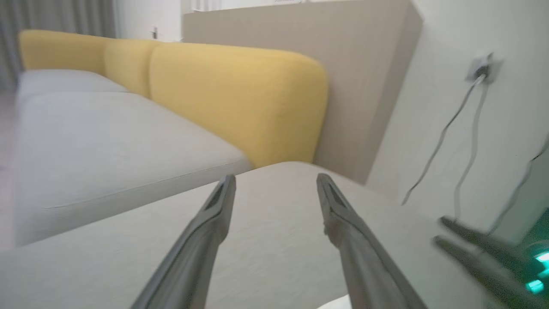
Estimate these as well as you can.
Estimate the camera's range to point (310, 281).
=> Close to 26.1 centimetres.
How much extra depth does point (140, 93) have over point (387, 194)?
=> By about 37.0 centimetres.
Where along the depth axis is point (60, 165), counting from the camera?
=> The depth is 45.3 centimetres.
